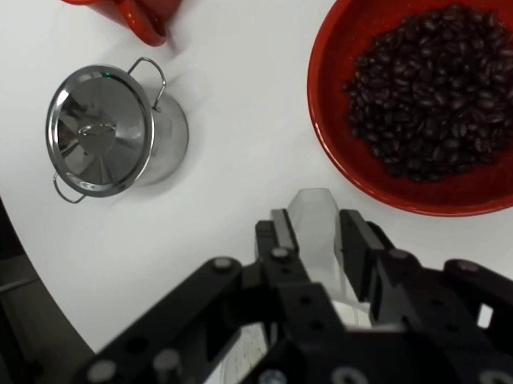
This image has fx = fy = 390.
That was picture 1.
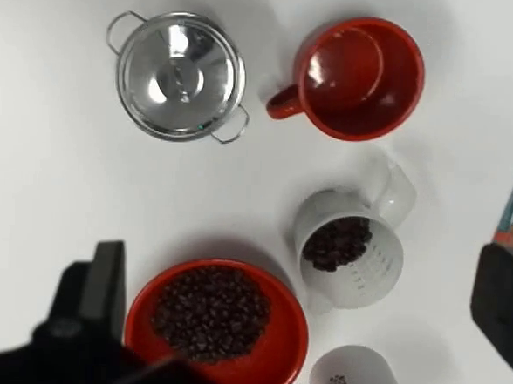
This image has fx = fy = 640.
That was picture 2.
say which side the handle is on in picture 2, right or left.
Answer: Left
